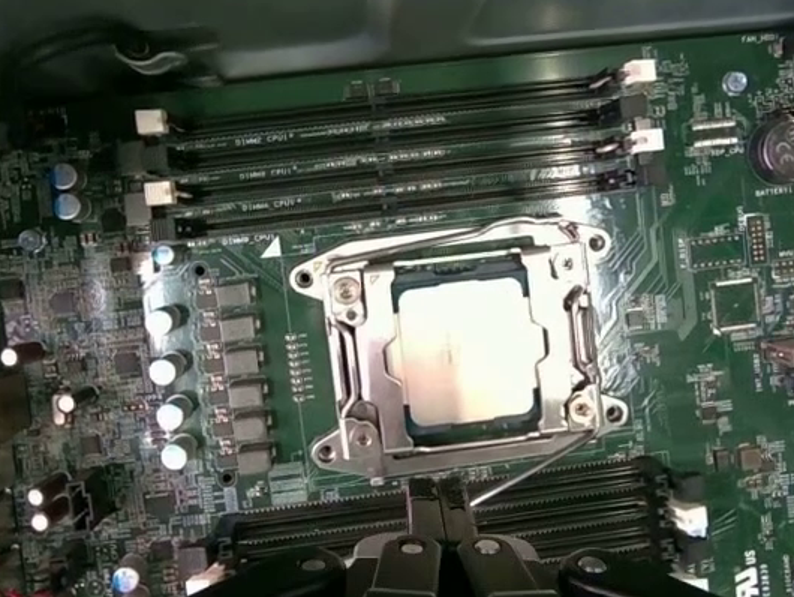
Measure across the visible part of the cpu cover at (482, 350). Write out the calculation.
Real span ≈ 8.3 cm
Opposite edges: (331, 369), (596, 337)
Apparent span = √((596 - 331)² + (369 - 337)²) = 267 px
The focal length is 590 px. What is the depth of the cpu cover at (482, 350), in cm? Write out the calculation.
Depth = focal length × real span / apparent span = 590 × 8.3 / 267 = 18.3 cm
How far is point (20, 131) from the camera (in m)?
0.163
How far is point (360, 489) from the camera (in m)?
0.188
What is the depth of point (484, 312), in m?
0.181
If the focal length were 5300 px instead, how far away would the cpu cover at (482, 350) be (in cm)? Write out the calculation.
Depth = focal length × real span / apparent span = 5300 × 8.3 / 267 = 164.8 cm
